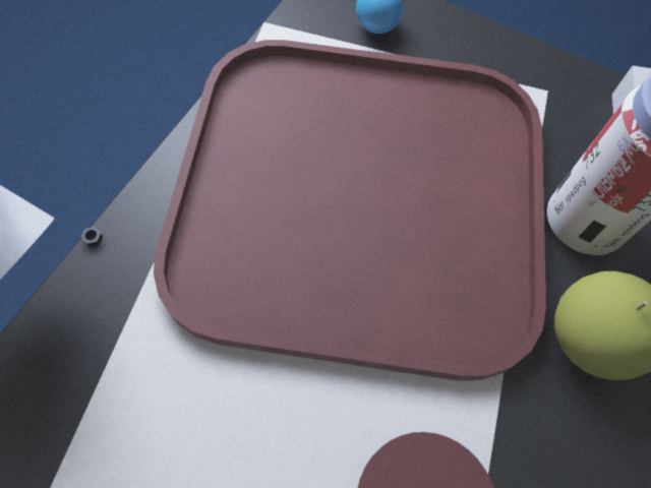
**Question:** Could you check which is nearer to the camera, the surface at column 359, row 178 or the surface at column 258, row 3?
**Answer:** the surface at column 359, row 178

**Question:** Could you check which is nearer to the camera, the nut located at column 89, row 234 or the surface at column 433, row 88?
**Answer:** the nut located at column 89, row 234

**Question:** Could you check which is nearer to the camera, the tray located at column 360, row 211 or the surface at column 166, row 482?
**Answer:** the surface at column 166, row 482

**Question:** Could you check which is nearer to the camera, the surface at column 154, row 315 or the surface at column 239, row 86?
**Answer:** the surface at column 154, row 315

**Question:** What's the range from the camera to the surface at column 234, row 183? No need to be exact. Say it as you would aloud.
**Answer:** forty-seven centimetres

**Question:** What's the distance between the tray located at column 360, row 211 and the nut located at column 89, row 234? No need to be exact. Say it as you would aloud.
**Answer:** twenty-one centimetres

